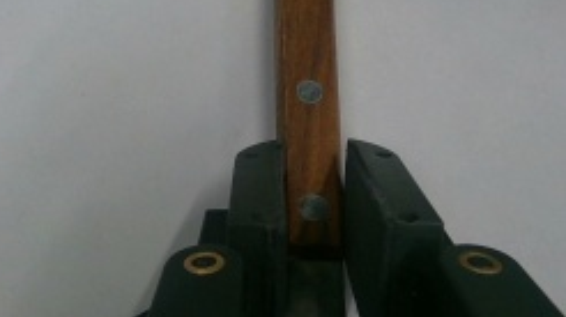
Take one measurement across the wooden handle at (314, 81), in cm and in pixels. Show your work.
Real size ≈ 1.2 cm
Endpoints: (278, 83), (338, 81)
Size in pixels = √((338 − 278)² + (83 − 81)²) = 60 px
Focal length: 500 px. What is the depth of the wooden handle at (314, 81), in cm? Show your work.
Distance = focal length × real size / size in pixels = 500 × 1.2 / 60 = 10.0 cm
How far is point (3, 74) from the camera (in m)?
0.126
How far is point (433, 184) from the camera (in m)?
0.116
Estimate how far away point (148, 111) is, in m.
0.123
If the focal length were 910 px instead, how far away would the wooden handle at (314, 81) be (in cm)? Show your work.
Distance = focal length × real size / size in pixels = 910 × 1.2 / 60 = 18.2 cm
